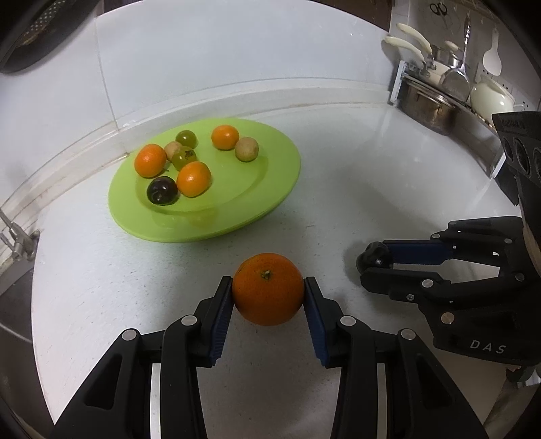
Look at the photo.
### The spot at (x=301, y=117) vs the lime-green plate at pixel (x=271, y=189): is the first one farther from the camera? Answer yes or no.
yes

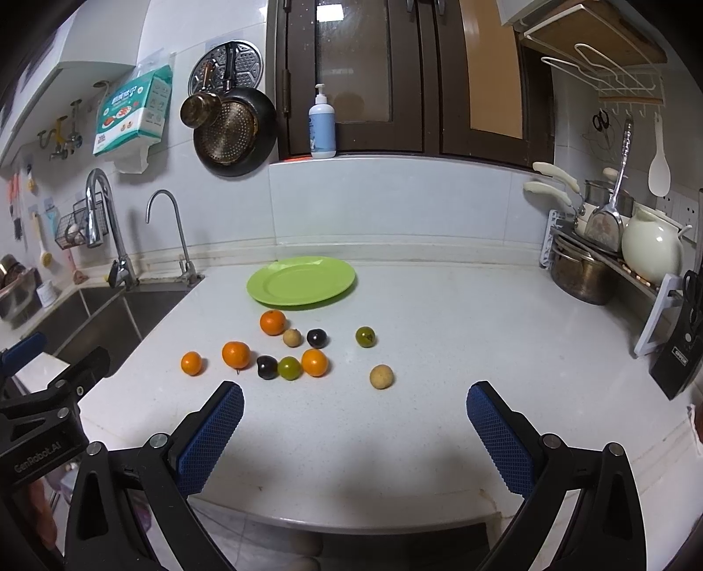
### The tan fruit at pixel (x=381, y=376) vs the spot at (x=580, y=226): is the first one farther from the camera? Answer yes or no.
no

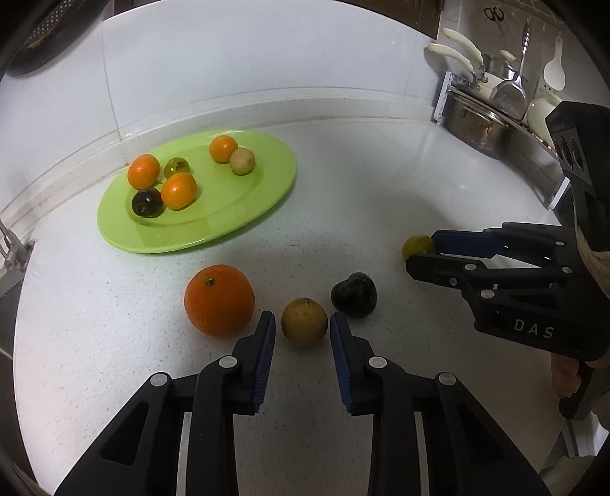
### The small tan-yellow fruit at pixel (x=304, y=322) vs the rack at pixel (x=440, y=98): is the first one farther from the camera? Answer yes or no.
no

